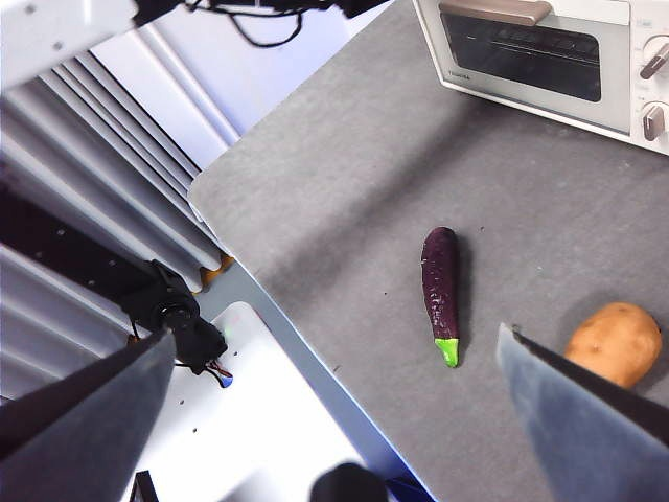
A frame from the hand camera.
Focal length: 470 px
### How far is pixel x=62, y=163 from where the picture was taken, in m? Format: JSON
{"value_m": 1.407}

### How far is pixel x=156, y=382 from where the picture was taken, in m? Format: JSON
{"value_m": 0.114}

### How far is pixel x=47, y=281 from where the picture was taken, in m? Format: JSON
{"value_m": 1.579}

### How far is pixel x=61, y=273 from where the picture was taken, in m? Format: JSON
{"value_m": 0.473}

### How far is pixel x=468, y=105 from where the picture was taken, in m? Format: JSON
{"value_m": 0.711}

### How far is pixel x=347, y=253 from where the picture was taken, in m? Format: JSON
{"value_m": 0.651}

